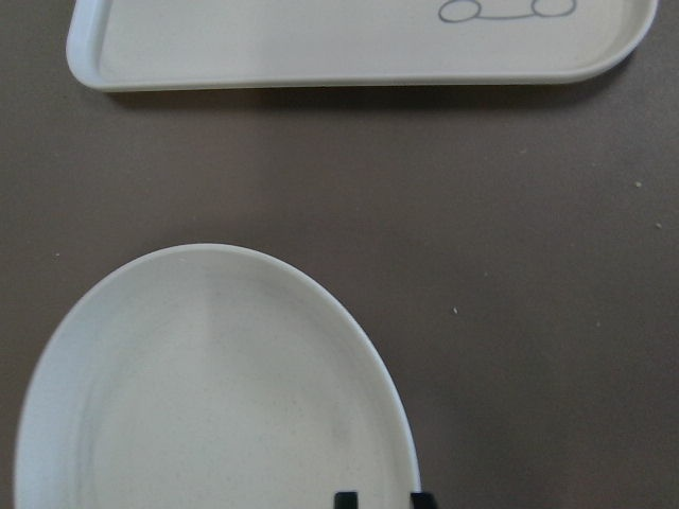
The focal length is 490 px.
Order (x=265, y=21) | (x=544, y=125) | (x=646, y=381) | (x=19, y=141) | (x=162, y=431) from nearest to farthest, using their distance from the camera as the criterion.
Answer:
(x=646, y=381) → (x=544, y=125) → (x=162, y=431) → (x=265, y=21) → (x=19, y=141)

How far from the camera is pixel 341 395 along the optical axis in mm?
214

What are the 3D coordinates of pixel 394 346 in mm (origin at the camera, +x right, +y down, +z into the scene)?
(23, 41, 216)

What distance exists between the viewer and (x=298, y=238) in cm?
23.9

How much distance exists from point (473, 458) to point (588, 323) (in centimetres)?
7.1

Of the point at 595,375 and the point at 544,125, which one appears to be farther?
the point at 544,125

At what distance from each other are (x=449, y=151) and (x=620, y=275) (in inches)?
3.46

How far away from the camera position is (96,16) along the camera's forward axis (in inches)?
11.72

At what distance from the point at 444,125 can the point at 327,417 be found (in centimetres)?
14.2

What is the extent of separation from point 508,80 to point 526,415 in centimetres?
14.1

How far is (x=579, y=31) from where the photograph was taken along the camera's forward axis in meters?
0.21

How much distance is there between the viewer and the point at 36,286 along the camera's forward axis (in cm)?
28.2

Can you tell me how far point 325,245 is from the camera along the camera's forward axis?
234 mm

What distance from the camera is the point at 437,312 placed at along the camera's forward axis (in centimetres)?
21.3

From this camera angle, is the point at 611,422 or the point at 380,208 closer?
the point at 611,422

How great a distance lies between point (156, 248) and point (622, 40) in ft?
0.79

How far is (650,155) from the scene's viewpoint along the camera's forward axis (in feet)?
0.65

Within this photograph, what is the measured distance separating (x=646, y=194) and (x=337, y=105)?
143mm

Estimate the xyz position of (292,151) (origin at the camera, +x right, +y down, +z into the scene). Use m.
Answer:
(-0.025, -0.052, 0.248)

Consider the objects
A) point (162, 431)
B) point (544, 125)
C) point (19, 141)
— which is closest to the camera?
point (544, 125)

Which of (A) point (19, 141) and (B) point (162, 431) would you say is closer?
(B) point (162, 431)

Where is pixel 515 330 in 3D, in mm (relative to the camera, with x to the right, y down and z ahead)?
(72, 32, 203)

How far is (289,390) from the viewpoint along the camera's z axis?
222 millimetres
